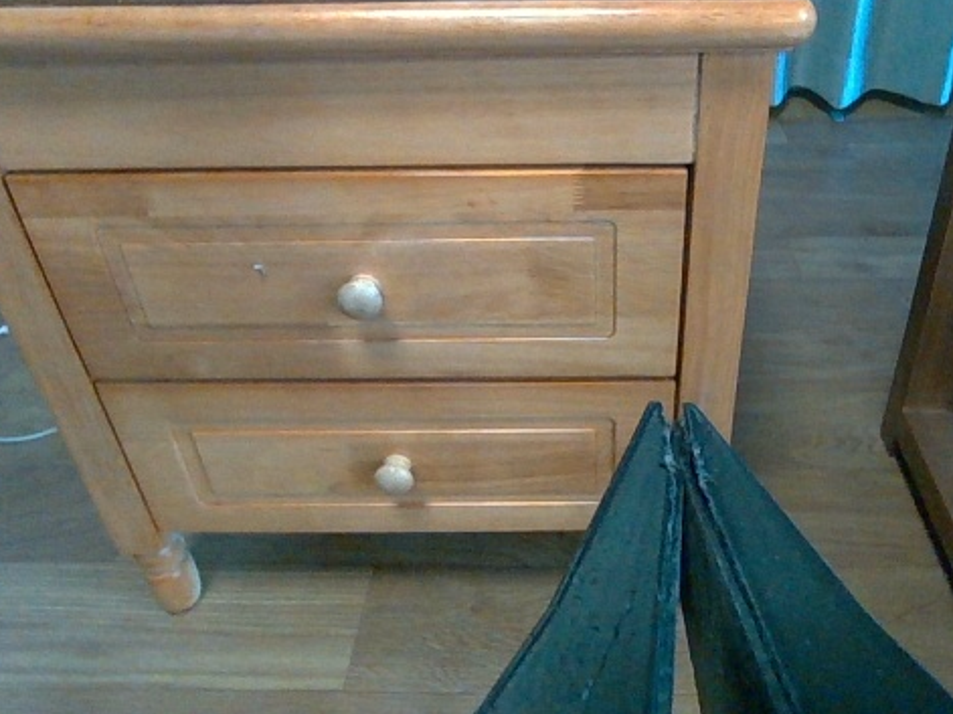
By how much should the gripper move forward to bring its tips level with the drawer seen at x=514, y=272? Roughly 31.5 cm.
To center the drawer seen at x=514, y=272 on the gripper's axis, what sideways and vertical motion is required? Move the gripper 5.0 cm to the left and 17.8 cm down.
